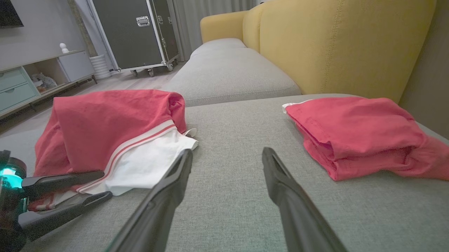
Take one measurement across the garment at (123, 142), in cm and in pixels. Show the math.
Actual size ≈ 22.9 cm
Edges: (36, 144), (196, 141)
Apparent size = √((196 − 36)² + (144 − 141)²) = 160 px
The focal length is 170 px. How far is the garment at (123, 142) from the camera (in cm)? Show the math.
Distance = focal length × actual size ÷ apparent size = 170 × 22.9 ÷ 160 = 24.3 cm
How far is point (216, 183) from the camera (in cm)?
21.0
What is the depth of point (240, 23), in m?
2.41
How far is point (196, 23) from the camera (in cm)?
315.3
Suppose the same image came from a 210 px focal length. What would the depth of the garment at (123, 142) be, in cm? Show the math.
Distance = focal length × actual size ÷ apparent size = 210 × 22.9 ÷ 160 = 30.1 cm
